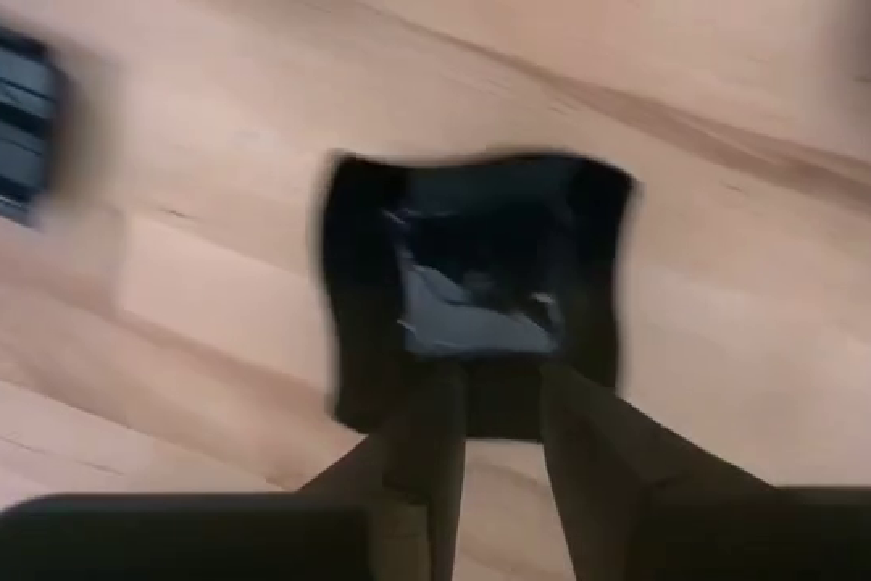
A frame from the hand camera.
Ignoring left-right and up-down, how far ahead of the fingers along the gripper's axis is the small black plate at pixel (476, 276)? Estimated 7.2 cm.
